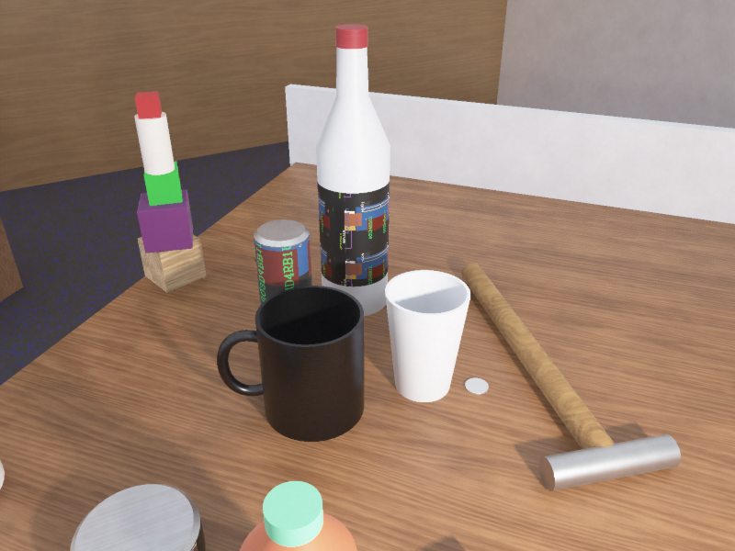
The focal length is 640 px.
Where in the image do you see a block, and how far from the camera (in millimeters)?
[165, 225], 718 millimeters

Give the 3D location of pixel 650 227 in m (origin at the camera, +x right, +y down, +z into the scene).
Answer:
(0.404, -0.069, 0.909)

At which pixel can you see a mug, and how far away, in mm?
(306, 374), 513 mm

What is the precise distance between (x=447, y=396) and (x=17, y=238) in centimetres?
251.7

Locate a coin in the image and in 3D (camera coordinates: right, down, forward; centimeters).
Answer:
(476, 386), at (10.4, 10.6, 61.1)

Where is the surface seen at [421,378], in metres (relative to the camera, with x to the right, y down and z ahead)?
(0.049, 0.093, 0.577)

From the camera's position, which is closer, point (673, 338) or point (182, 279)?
point (673, 338)

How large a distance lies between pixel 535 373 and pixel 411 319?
0.491 feet

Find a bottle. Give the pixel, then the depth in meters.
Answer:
(354, 181), 0.632 meters

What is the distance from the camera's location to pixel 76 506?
493 millimetres

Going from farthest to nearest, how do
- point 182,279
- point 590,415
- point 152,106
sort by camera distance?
point 182,279 > point 152,106 > point 590,415

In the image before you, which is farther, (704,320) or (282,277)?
(704,320)

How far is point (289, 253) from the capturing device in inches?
23.18

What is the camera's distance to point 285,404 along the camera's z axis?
1.759 ft

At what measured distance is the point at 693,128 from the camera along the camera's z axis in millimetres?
879

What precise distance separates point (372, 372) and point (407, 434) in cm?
9.0

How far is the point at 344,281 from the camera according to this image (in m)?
0.693

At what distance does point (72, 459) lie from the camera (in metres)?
0.534

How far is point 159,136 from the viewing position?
0.681 metres

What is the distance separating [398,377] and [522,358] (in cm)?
12.9

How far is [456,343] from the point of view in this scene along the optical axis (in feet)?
1.860
